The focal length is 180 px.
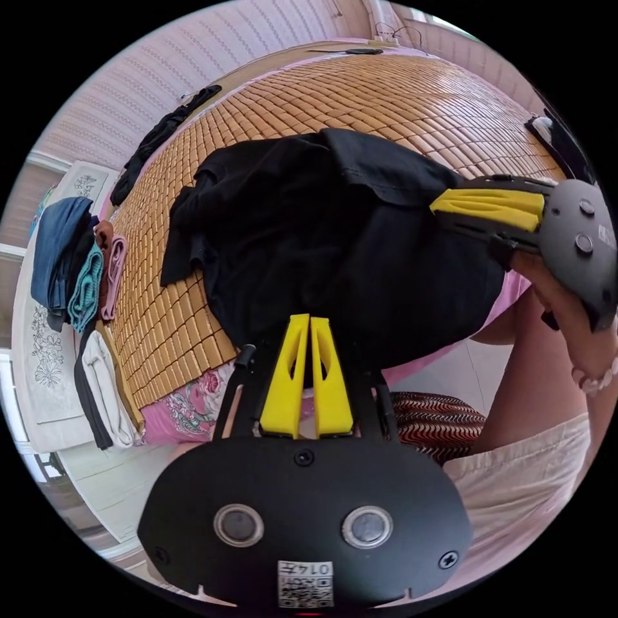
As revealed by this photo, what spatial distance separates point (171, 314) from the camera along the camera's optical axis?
27.0 centimetres

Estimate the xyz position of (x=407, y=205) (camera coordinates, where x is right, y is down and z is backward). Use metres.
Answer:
(0.112, -0.126, -0.170)

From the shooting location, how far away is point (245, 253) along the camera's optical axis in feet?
0.716

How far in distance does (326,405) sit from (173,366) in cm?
33.0

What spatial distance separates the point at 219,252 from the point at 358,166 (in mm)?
207

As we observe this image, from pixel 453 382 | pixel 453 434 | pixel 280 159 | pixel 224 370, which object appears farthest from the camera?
pixel 453 382

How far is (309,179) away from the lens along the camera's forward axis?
0.160 m

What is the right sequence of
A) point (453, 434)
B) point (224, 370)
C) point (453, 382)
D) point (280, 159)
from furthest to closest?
1. point (453, 382)
2. point (453, 434)
3. point (224, 370)
4. point (280, 159)

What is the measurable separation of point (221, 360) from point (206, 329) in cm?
5.1

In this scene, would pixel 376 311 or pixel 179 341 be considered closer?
pixel 376 311

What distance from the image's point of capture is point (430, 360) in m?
0.201

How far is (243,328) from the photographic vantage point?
0.704 ft

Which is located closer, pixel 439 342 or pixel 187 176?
pixel 439 342

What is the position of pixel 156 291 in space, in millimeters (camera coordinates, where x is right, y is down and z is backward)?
(-319, -48, -289)

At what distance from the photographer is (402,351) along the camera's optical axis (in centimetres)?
18.1

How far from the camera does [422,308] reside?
170mm

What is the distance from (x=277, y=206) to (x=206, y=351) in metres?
0.220

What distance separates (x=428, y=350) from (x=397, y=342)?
41 mm

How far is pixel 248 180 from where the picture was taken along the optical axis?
0.168 m

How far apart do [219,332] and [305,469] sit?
233 mm

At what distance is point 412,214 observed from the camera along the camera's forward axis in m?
0.171

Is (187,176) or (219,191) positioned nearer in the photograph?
(219,191)

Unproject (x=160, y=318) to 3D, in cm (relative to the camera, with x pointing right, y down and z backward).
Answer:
(-29.6, 0.8, -28.3)
